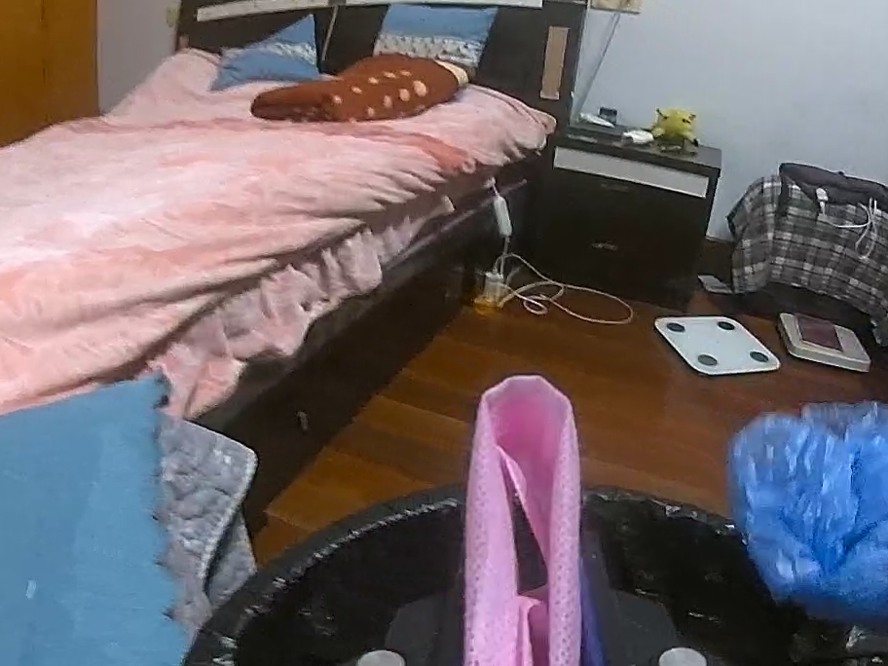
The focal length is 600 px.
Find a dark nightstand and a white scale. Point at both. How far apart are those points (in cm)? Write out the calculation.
Dark nightstand: pixel (629, 201), depth ~ 163.5 cm
White scale: pixel (717, 343), depth ~ 159.7 cm
Offset across the image ~ 47.5 cm
Depth offset = 163.5 - 159.7 = 3.8 cm
Straight-line distance = sqrt(offset across the image**2 + depth offset**2) = sqrt(47.5**2 + 3.8**2) = 47.7 cm
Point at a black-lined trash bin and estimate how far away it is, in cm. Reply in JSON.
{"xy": [332, 541], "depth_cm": 28.8}
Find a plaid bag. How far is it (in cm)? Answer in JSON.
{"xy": [824, 244], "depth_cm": 161.2}
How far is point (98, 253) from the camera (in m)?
0.599
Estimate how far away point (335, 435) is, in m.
1.131
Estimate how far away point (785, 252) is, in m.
1.653
